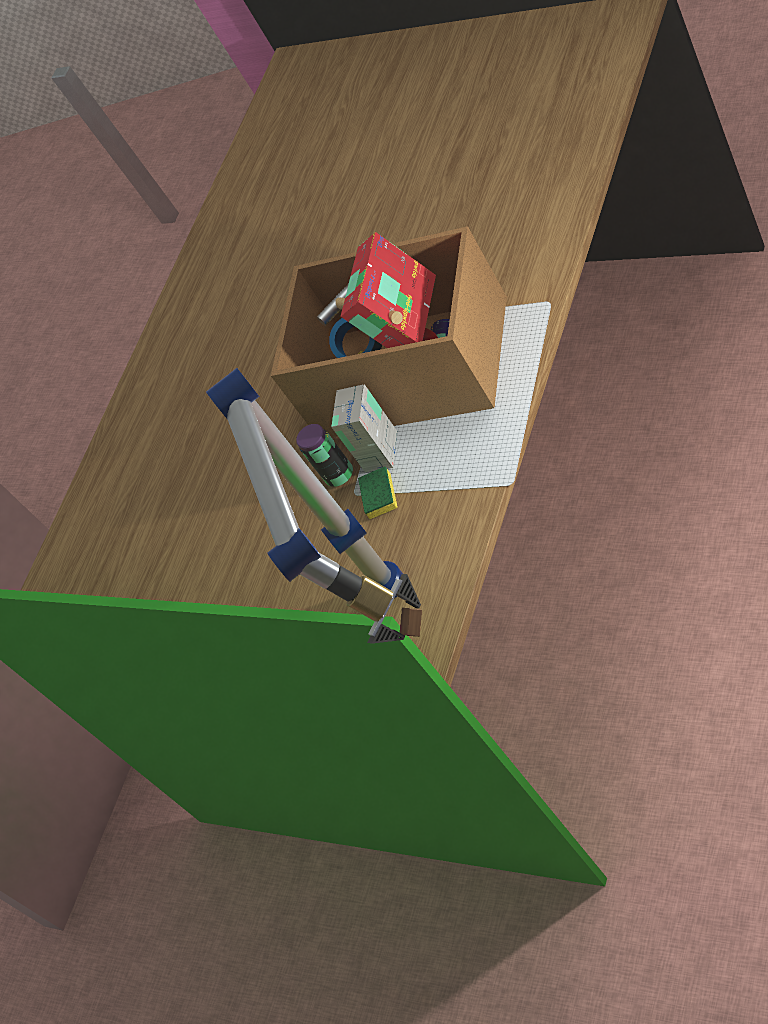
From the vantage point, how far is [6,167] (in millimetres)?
6332

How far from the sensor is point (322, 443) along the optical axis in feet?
10.36

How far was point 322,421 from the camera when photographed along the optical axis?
3.29 meters

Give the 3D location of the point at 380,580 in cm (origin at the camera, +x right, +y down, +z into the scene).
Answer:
(-0.7, 13.0, 299.2)

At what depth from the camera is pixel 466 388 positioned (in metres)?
3.14

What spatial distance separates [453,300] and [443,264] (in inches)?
8.42

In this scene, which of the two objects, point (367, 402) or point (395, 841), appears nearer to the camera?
point (367, 402)

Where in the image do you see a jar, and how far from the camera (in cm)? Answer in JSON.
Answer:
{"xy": [324, 455], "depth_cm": 316.9}

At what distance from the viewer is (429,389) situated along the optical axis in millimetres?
3160

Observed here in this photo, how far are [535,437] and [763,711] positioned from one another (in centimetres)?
109.4

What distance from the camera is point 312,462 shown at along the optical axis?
318.7 cm

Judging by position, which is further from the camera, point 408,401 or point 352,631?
point 408,401

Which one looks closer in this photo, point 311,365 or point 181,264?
point 311,365

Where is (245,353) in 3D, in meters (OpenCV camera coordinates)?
(-0.317, -0.363, 3.611)

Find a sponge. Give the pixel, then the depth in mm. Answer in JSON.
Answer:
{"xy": [377, 492], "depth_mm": 3155}

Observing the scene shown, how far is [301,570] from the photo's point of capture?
245.8 centimetres

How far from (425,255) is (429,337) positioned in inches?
7.87

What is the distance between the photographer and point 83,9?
19.315ft

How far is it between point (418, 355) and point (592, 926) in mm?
1338
